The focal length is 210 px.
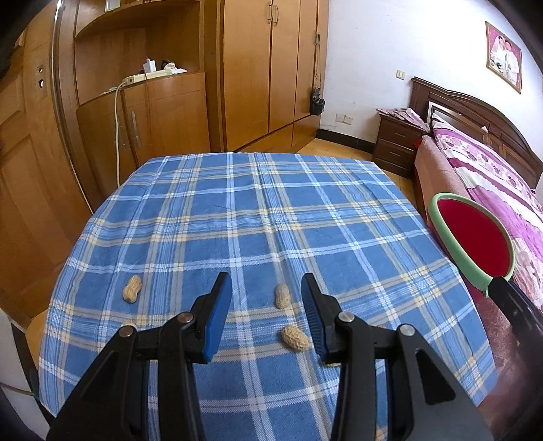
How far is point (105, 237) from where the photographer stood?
0.794ft

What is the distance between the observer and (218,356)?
0.151 metres

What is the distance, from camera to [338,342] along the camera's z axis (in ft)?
0.209

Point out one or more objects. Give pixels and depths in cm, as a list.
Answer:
- blue plaid tablecloth (271, 210): 30.1 cm
- nightstand (397, 142): 150.9 cm

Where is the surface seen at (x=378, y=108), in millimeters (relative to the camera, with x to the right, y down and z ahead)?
(1116, -1189, 1674)

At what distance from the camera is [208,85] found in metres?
0.709

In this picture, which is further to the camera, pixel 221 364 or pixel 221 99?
pixel 221 99

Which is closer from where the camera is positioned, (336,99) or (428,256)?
(428,256)

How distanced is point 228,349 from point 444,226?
0.349 metres

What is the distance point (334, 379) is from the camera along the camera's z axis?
136 mm

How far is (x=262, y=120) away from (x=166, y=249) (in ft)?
3.413

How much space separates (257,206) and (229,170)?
4.98 inches

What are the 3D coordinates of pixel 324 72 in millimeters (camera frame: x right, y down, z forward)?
(563, -1544, 1652)

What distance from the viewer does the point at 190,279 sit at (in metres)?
0.210

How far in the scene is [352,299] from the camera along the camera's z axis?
0.198 meters

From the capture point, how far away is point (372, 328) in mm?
66

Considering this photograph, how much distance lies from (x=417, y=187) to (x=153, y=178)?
67.52 inches

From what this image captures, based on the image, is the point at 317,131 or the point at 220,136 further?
the point at 317,131
